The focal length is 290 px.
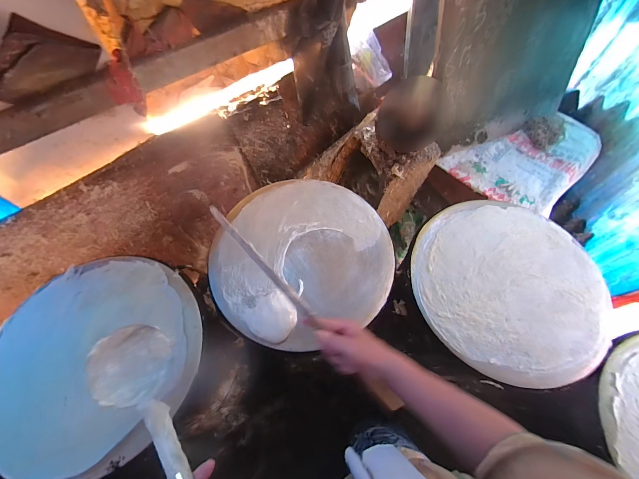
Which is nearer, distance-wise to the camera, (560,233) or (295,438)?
(560,233)

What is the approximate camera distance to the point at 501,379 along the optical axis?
508 millimetres

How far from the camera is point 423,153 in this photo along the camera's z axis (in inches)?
31.30

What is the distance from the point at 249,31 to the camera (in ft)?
1.896

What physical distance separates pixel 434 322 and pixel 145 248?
0.865 metres

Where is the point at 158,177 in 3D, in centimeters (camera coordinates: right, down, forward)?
(-41.0, -15.9, 74.3)

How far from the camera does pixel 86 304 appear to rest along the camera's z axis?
1.816ft

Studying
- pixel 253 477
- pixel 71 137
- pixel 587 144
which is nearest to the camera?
pixel 71 137

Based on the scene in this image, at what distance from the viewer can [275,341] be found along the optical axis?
0.531m

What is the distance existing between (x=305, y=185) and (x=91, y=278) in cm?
48.2

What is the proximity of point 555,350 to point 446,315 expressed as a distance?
192 mm

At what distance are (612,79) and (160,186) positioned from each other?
1311 millimetres

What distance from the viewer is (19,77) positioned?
426 mm

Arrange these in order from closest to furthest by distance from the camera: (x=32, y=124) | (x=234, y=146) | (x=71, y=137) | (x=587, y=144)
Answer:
(x=32, y=124) → (x=71, y=137) → (x=234, y=146) → (x=587, y=144)

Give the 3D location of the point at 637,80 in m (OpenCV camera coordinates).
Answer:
(0.877, -0.439, 0.806)

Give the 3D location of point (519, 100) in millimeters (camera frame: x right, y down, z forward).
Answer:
(596, -414, 869)

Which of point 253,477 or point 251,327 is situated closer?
point 251,327

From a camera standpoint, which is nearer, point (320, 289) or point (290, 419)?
point (320, 289)

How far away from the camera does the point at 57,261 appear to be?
0.761 m

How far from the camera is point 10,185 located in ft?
1.890

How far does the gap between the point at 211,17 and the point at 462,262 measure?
2.190 ft

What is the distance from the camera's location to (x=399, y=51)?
82.8 centimetres

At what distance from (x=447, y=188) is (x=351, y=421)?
937mm
